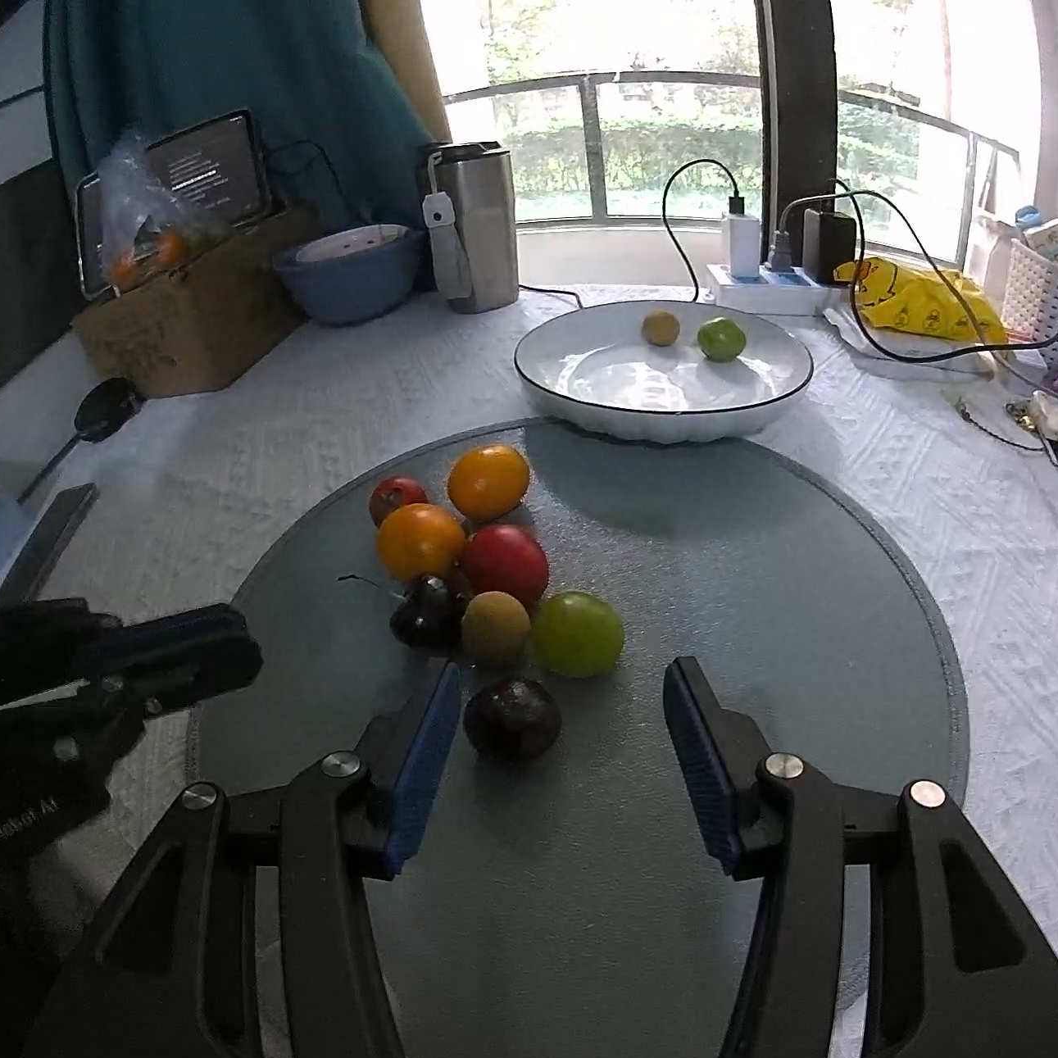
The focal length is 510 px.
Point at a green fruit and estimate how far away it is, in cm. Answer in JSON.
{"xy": [578, 632], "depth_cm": 15.6}
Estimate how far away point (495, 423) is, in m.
0.294
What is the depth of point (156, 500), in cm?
28.1
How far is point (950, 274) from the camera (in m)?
0.298
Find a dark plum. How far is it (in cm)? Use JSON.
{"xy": [511, 716], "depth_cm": 13.7}
